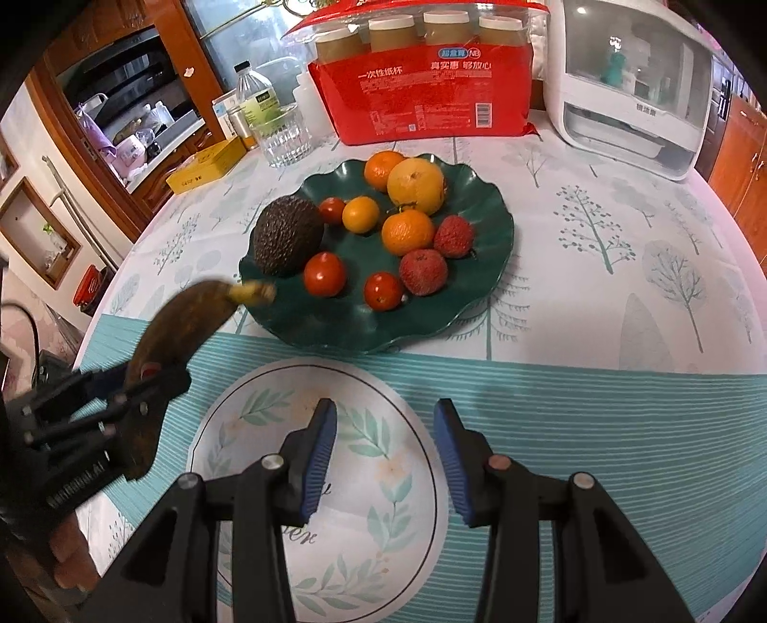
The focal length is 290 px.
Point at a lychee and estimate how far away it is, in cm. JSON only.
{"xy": [422, 269], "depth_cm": 19.4}
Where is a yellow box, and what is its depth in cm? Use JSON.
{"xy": [211, 163], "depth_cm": 42.3}
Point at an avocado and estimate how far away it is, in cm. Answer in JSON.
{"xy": [288, 230], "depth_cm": 21.8}
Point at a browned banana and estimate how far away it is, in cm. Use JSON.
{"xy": [201, 308], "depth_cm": 13.1}
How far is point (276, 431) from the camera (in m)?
0.189
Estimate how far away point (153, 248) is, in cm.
38.7
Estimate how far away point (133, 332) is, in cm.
28.8
